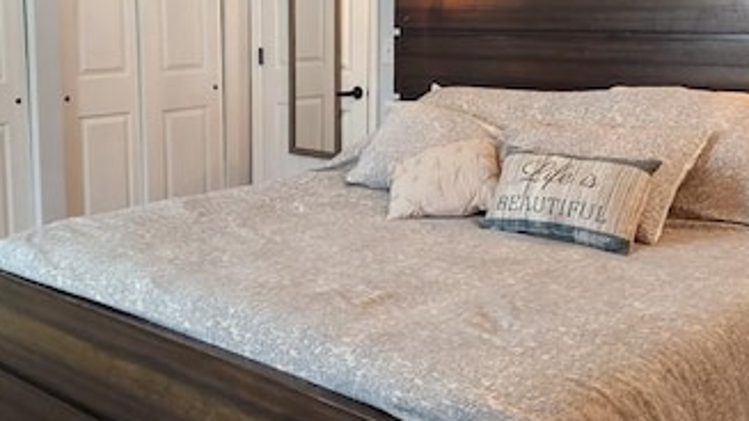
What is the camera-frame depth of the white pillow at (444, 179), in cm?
294.3
